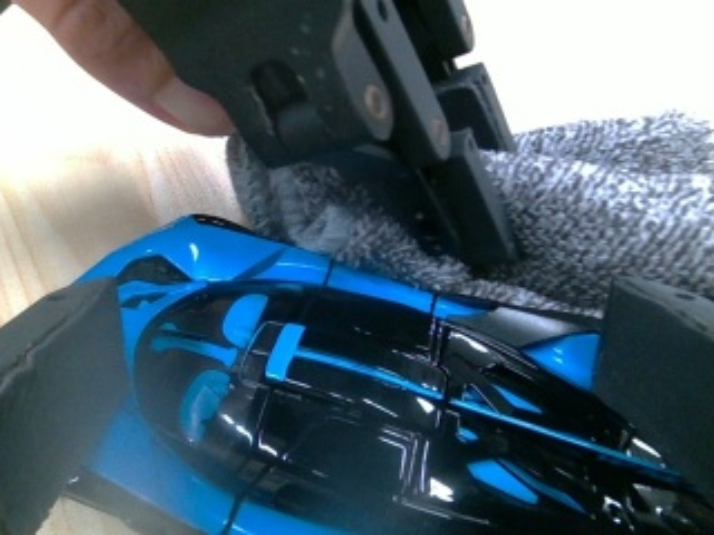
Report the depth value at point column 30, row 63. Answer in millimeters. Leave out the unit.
191

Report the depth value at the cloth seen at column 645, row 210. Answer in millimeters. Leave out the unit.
102

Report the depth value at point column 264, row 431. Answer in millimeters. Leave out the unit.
82

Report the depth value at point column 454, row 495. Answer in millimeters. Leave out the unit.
79

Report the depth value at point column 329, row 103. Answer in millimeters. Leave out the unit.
64

